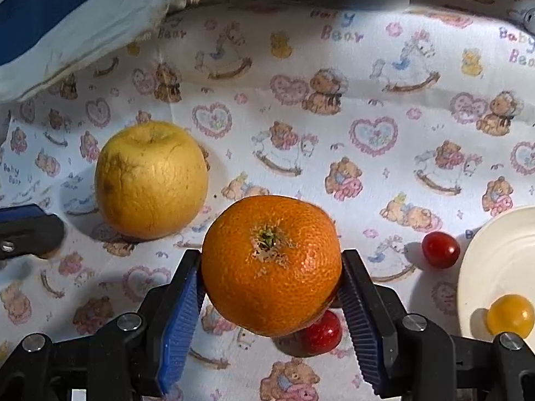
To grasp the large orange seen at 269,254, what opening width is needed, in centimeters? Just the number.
4.6
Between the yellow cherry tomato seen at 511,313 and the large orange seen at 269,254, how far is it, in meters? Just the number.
0.142
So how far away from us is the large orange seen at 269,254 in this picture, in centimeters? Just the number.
9.9
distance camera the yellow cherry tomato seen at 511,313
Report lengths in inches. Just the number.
5.3
